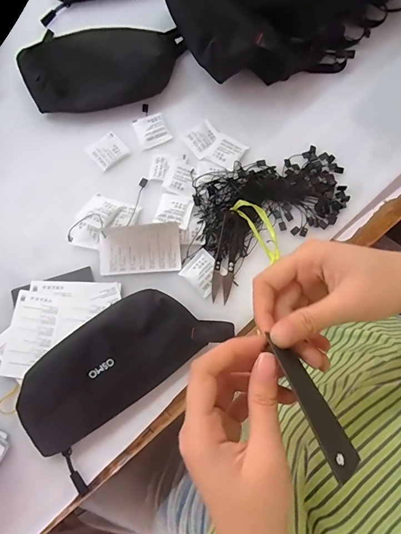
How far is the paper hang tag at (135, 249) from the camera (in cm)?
40.6
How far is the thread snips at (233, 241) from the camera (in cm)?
40.0
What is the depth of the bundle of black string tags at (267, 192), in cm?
41.6
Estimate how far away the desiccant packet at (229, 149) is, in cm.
43.4
